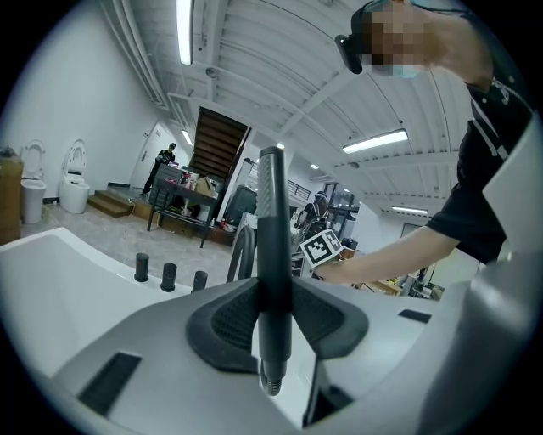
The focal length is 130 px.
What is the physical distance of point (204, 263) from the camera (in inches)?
59.82

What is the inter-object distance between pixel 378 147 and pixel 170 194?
4076 mm

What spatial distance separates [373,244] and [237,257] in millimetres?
6584

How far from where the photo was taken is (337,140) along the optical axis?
225.2 centimetres

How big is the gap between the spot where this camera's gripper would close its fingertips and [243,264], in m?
0.12

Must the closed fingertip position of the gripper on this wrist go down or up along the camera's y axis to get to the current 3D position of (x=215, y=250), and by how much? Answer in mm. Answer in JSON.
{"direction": "down", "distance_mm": 513}

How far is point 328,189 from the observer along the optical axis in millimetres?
7360

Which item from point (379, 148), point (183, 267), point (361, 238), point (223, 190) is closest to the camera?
point (183, 267)

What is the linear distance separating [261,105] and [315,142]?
1404 mm

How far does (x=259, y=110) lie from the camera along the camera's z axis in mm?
2143

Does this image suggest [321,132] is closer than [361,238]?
Yes

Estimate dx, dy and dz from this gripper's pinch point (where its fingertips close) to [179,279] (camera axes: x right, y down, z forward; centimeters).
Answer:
(-93.1, 56.0, 93.1)

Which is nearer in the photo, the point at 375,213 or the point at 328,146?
the point at 328,146

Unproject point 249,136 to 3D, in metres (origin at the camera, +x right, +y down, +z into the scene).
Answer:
(-0.530, -1.955, 2.745)

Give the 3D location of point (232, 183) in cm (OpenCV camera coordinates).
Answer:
(-86.3, -75.0, 264.5)

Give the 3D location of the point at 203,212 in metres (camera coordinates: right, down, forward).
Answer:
(-1.420, -0.101, 2.454)

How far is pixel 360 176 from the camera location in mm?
3158

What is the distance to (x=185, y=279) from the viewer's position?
1.08 metres

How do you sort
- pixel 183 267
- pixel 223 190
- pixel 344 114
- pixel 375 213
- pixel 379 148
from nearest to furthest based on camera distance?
pixel 183 267 < pixel 344 114 < pixel 379 148 < pixel 223 190 < pixel 375 213

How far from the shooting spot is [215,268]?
60.64 inches

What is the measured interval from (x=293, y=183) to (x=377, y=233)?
15.924 feet

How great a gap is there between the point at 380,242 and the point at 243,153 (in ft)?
20.74

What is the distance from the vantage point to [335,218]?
7.17 m

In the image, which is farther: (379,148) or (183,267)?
(379,148)

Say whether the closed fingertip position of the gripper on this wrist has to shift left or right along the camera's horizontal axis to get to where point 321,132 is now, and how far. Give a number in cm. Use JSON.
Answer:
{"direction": "right", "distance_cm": 100.2}

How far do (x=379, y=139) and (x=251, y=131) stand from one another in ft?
8.95

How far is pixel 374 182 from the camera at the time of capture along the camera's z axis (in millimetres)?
2938
